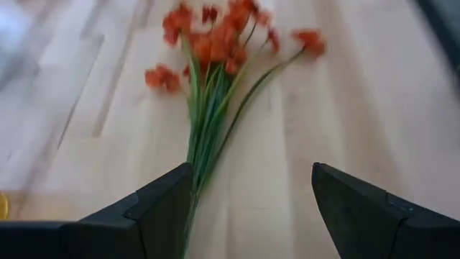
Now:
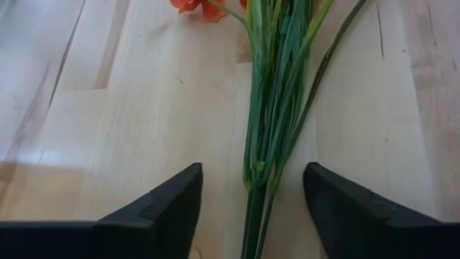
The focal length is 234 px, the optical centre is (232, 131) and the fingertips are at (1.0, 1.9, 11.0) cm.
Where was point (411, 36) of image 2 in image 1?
[284, 104]
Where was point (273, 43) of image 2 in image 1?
[203, 110]
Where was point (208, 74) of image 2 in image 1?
[169, 127]
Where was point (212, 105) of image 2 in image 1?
[170, 146]
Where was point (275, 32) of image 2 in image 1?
[205, 102]
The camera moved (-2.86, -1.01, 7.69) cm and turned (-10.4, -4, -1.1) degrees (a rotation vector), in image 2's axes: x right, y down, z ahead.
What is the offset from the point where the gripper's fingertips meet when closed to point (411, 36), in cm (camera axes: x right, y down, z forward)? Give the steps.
Same point in image 1: (284, 104)
Lens distortion: small
Corrected for the turn = (284, 104) rotated by (10.4, 4, 1.1) degrees = (305, 60)
Parallax in x = 305 - 411 = -106 px
Pixels from centre = 305 - 232 = 73 px
Depth = (focal length * move right - pixels from centre * move ahead) / parallax = (234 * (-2.86) - 73 * 7.69) / (-106) = (-669.24 - 561.37) / (-106) = -1230.61 / (-106) = 11.6 cm
Right of the camera ~ 9.0 cm
Down from the camera ~ -4.8 cm
Offset = (right, down, depth) - fingertips = (9.0, -4.8, 11.6) - (1.0, 1.9, 11.0) = (8.0, -6.7, 0.6) cm
Between the fingers? no
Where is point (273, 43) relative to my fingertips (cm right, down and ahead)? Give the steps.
Same point in image 1: (203, 110)
Lens distortion: small
Corrected for the turn = (203, 110) rotated by (10.4, 4, 1.1) degrees = (220, 66)
Parallax in x = 220 - 273 = -53 px
Pixels from centre = 220 - 232 = -12 px
Depth = (focal length * move right - pixels from centre * move ahead) / parallax = (234 * (-2.86) - (-12) * 7.69) / (-53) = (-669.24 - (-92.28)) / (-53) = -576.96 / (-53) = 10.9 cm
Right of the camera = (x - centre x) * depth / focal length = (273 - 232) * 10.9 / 234 = 1.9 cm
Down from the camera = (y - centre y) * depth / focal length = (43 - 131) * 10.9 / 234 = -4.1 cm
Offset = (right, down, depth) - fingertips = (1.9, -4.1, 10.9) - (1.0, 1.9, 11.0) = (0.9, -6.0, -0.1) cm
Between the fingers? no
